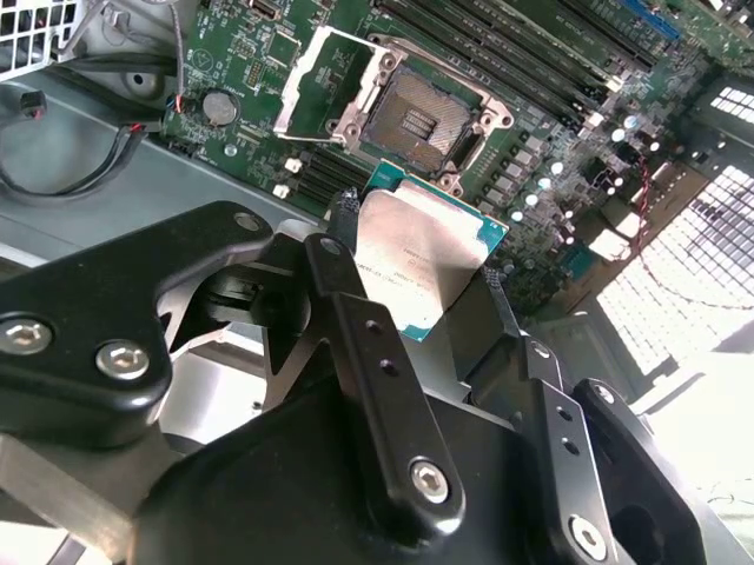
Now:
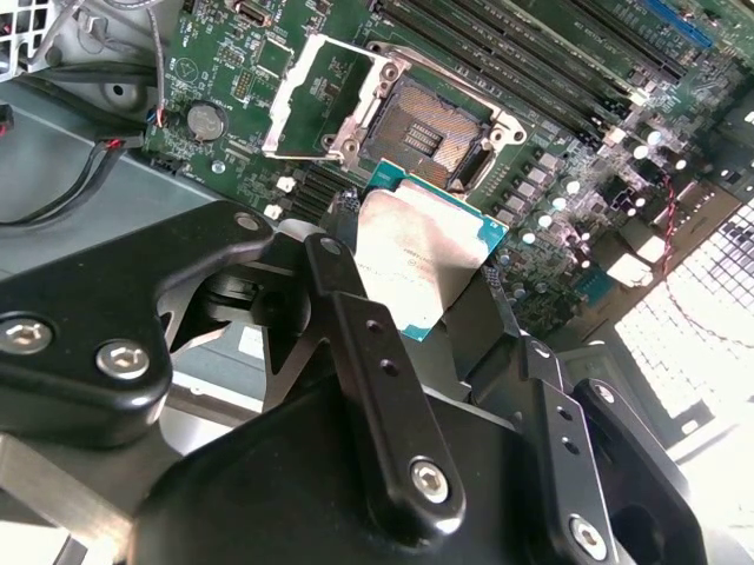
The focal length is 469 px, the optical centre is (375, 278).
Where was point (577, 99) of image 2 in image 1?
[559, 86]
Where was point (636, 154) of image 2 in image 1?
[614, 137]
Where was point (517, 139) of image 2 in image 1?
[505, 123]
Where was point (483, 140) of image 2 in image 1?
[474, 124]
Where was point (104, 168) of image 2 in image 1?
[129, 149]
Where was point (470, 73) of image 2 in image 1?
[462, 62]
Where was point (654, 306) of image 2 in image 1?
[631, 277]
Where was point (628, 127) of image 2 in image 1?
[606, 112]
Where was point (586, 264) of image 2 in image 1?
[570, 240]
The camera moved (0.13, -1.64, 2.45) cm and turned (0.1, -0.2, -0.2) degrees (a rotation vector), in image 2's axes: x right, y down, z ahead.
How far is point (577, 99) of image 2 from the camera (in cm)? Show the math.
In image 1: (559, 86)
Lens distortion: small
Without the rotation = (559, 86) rotated by (-0.1, 0.2, 0.2) degrees = (561, 87)
Parallax in x = 561 - 577 = -16 px
Pixels from centre = 561 - 375 = 186 px
Depth = (focal length * move right - pixels from centre * move ahead) / parallax = (469 * 0.13 - 186 * 2.45) / (-16) = (60.97 - 455.7) / (-16) = -394.73 / (-16) = 24.7 cm
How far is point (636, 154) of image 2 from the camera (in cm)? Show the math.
In image 1: (614, 137)
Lens distortion: small
Without the rotation = (614, 137) rotated by (-0.1, 0.2, 0.2) degrees = (616, 138)
Parallax in x = 616 - 636 = -20 px
Pixels from centre = 616 - 375 = 241 px
Depth = (focal length * move right - pixels from centre * move ahead) / parallax = (469 * 0.13 - 241 * 2.45) / (-20) = (60.97 - 590.45) / (-20) = -529.48 / (-20) = 26.5 cm
